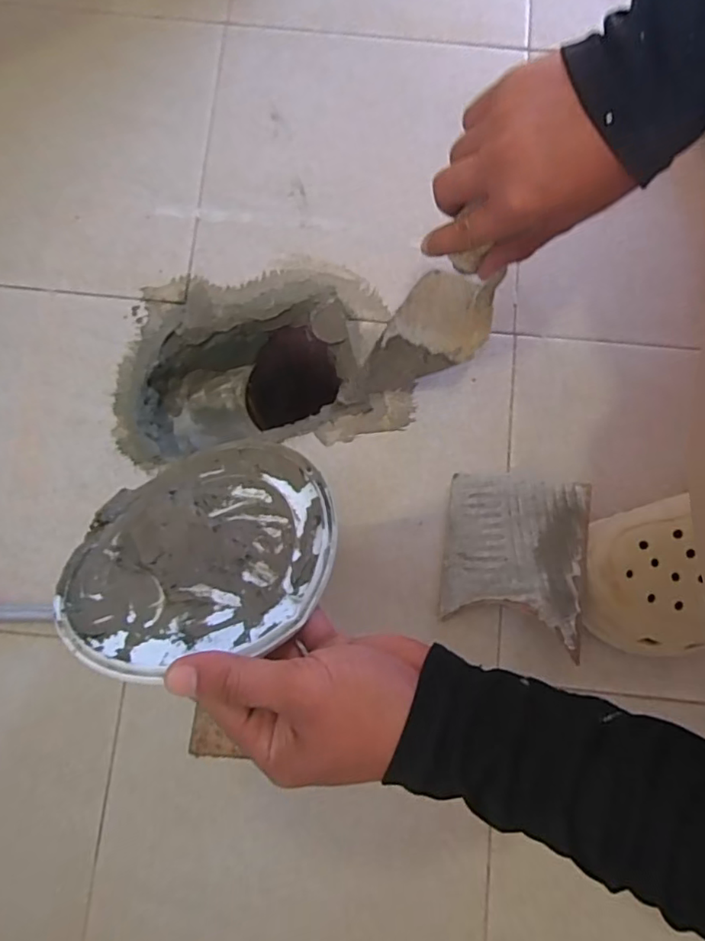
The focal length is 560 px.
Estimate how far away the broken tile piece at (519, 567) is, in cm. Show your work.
Endpoints: (576, 482), (576, 664)
Real size ≈ 14.3 cm
Size in pixels = 664 − 482 = 182 px
Distance = focal length × real size ÷ size in pixels = 560 × 14.3 ÷ 182 = 44.0 cm
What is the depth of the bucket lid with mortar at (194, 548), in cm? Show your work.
Endpoints: (63, 567), (332, 567)
Real size ≈ 16.2 cm
Size in pixels = 332 − 63 = 269 px
Distance = focal length × real size ÷ size in pixels = 560 × 16.2 ÷ 269 = 33.7 cm
